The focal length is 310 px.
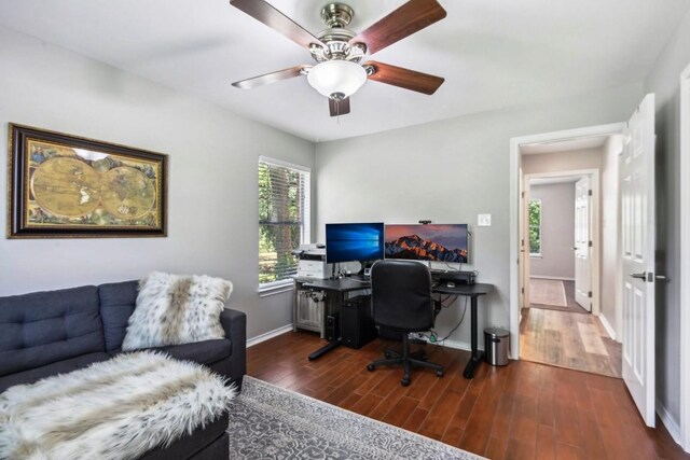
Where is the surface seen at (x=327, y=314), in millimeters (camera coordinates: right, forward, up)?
(-208, 3666, -983)

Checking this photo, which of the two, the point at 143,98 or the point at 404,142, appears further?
the point at 404,142

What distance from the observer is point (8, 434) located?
1130 mm

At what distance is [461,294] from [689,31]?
7.06 ft

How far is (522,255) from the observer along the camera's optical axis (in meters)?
4.87

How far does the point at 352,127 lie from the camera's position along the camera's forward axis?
3801 mm

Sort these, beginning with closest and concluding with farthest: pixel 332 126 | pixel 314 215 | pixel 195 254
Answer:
pixel 195 254 → pixel 332 126 → pixel 314 215

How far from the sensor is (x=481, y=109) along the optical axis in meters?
3.24

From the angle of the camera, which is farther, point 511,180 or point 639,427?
point 511,180

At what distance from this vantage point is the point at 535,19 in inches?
72.0

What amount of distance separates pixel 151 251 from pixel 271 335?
5.58ft

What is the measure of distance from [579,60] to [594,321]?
3.69 metres

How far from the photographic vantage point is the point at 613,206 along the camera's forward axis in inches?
153

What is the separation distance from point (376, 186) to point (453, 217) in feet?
3.39

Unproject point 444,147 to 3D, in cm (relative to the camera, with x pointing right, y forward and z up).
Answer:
(112, 353, 94)

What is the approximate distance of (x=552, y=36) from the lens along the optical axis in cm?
198

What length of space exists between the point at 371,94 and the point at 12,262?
2.88 meters

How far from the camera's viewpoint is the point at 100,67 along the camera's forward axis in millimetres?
2348

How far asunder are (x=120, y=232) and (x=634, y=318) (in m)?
3.87

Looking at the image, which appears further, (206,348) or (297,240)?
(297,240)

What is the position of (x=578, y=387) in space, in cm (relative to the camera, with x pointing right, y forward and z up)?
(190, 256, -128)

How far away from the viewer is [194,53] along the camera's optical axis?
2217mm

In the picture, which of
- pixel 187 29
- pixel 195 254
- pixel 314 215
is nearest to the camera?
pixel 187 29
